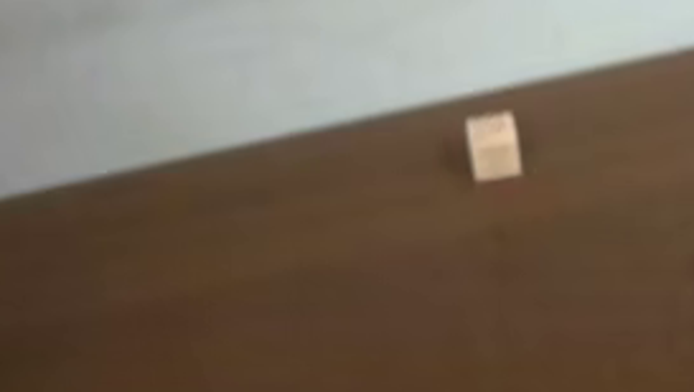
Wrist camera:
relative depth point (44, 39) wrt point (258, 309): 0.098 m.
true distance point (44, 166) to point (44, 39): 0.109 m.
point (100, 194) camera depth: 0.630 m.
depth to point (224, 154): 0.633 m.
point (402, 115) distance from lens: 0.614 m.
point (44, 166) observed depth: 0.653 m.
